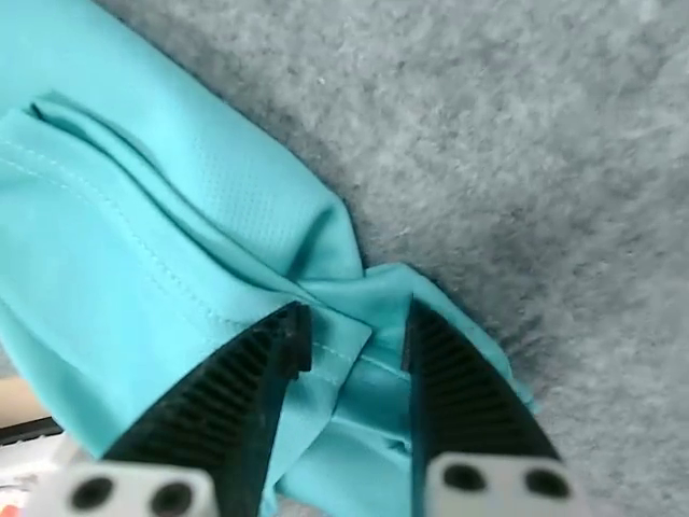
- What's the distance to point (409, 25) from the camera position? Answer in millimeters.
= 97
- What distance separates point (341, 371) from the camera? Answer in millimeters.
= 136
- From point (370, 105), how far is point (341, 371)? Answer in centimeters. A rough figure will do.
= 7
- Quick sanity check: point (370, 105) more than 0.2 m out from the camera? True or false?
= false
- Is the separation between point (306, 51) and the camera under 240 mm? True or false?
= true
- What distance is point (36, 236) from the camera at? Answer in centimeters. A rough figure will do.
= 13
